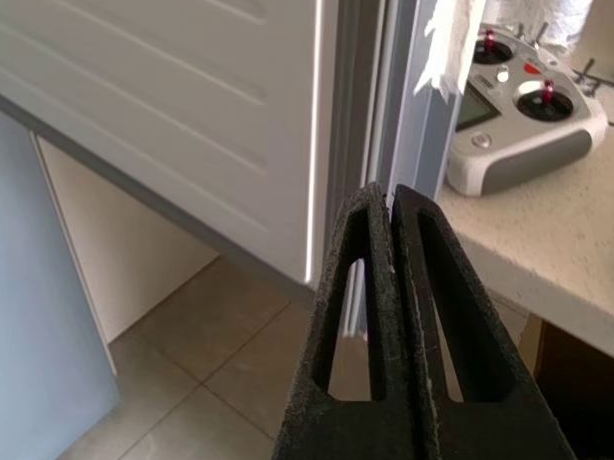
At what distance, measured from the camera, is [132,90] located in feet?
1.473

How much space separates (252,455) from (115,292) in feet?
1.318

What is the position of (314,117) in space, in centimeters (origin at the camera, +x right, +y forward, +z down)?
(0.5, 35.8, -6.3)

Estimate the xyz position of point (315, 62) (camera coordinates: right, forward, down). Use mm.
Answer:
(5, 333, -87)

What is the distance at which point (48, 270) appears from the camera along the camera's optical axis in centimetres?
95.4

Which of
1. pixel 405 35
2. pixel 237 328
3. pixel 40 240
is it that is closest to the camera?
pixel 405 35

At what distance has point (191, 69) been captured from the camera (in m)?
0.395

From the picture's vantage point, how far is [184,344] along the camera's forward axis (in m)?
1.383

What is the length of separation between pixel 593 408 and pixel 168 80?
1071 mm

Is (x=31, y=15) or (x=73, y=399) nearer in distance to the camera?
(x=31, y=15)

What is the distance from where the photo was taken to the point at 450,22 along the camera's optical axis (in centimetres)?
34.0

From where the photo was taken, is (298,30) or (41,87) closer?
(298,30)

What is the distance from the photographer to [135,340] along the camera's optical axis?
4.543ft

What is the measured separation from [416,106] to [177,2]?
0.489 ft

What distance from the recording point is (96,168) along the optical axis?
0.560 m

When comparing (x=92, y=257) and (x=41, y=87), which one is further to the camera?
(x=92, y=257)

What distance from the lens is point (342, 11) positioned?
0.311 meters

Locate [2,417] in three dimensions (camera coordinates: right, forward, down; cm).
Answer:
(-47.7, 101.8, 29.5)

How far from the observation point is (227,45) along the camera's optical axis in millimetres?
363

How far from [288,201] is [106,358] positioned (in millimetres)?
864

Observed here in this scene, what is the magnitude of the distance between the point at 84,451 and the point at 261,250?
3.051 ft

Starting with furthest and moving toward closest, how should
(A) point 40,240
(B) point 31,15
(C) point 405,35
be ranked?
(A) point 40,240, (B) point 31,15, (C) point 405,35

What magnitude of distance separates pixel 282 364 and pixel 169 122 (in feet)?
3.222
